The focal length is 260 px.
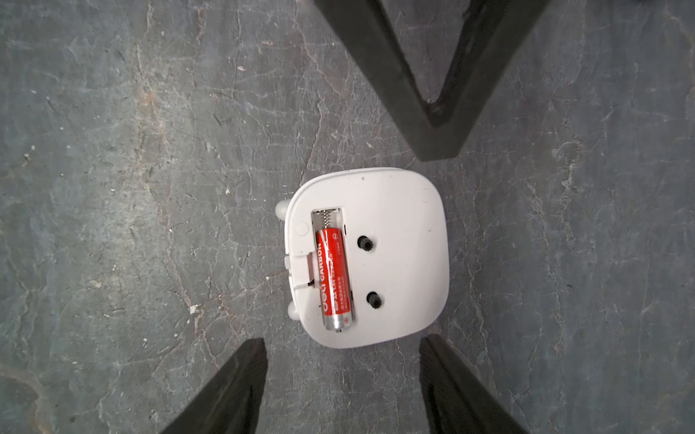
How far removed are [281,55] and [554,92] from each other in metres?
0.21

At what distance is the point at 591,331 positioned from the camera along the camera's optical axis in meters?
0.23

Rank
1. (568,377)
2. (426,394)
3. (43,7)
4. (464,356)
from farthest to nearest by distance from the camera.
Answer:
(568,377)
(464,356)
(43,7)
(426,394)

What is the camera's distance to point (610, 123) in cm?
21.4

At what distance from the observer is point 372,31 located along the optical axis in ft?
0.20

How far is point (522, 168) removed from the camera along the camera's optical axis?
20.0 cm

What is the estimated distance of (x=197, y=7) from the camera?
0.481 feet

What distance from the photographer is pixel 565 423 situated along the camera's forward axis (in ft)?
0.76

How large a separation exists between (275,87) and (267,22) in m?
0.04

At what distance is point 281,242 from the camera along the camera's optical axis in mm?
168

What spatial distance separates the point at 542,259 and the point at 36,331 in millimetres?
341

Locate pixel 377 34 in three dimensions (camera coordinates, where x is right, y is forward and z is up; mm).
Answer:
(7, 60, 40)

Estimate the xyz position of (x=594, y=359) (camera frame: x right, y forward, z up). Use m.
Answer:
(0.214, 0.231, -0.115)

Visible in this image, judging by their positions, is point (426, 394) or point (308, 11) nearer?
point (426, 394)

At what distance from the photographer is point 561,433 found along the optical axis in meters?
0.23

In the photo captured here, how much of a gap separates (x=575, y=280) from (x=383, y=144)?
0.641 feet

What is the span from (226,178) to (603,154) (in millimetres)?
291

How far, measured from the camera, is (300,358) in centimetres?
17.7

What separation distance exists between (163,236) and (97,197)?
0.131 feet

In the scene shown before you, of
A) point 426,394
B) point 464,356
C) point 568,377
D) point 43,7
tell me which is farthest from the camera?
point 568,377

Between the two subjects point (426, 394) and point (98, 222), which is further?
point (98, 222)

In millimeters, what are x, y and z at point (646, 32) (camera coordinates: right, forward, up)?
(247, 215, 142)

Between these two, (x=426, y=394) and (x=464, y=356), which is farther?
(x=464, y=356)
